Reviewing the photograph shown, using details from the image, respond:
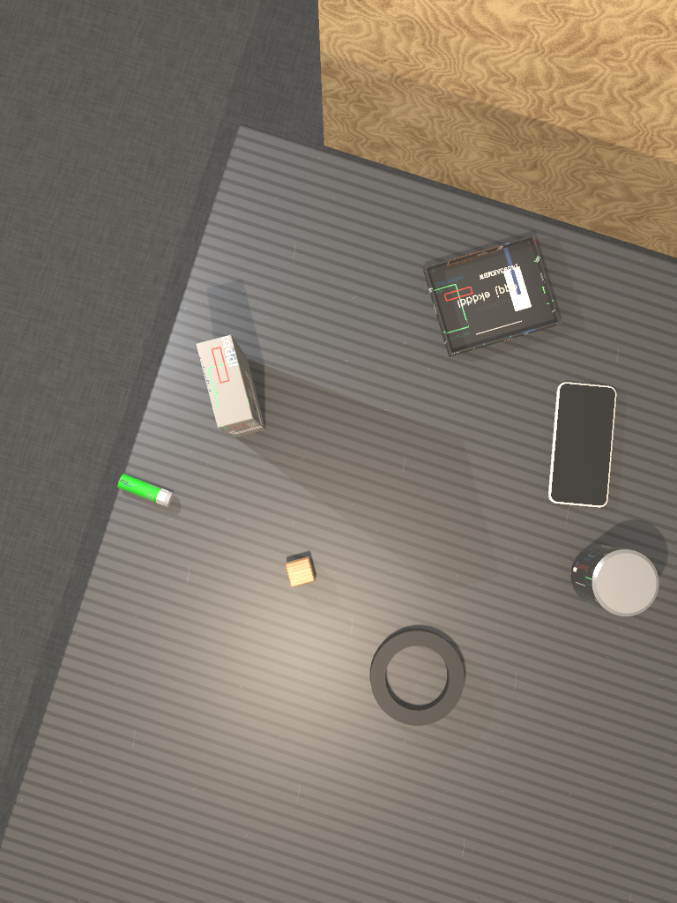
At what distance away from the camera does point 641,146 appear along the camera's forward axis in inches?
65.93

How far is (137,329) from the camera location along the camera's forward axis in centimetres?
215.0

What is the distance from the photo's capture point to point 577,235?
120.7 centimetres

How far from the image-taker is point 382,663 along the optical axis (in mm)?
1161

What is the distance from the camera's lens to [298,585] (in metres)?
1.160

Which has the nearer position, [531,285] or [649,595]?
[649,595]

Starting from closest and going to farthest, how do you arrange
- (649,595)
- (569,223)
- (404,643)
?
1. (649,595)
2. (404,643)
3. (569,223)

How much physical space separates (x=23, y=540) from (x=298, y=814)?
1172mm

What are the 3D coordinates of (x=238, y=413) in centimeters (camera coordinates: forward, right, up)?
(102.0, -10.4, 4.0)

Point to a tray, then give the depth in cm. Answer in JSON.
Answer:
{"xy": [491, 295], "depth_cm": 120.1}

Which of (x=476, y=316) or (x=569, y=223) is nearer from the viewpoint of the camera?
(x=476, y=316)

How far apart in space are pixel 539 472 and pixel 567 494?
0.042 m

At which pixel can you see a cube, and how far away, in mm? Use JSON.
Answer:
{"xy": [300, 571], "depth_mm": 1160}

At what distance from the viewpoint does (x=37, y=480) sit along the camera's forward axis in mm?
2135

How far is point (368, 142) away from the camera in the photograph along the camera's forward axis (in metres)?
2.063

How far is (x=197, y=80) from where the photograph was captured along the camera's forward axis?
217.4cm

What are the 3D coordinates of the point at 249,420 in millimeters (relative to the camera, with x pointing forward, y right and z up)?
(1025, -94, 33)

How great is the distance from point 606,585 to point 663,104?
2.724 ft

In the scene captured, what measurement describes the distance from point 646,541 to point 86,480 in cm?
132.2
